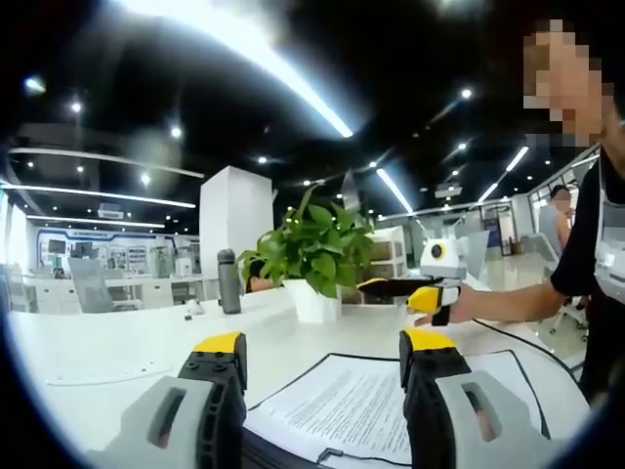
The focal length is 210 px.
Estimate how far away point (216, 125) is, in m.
2.376
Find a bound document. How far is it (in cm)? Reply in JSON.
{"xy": [343, 399], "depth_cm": 19.0}
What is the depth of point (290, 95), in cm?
209.9
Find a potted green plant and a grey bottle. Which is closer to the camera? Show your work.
Potted green plant: at (315, 252), depth ≈ 47.1 cm
Grey bottle: at (229, 280), depth ≈ 66.4 cm
Comparison: 47.1 < 66.4
Closer: potted green plant
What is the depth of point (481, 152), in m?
3.008
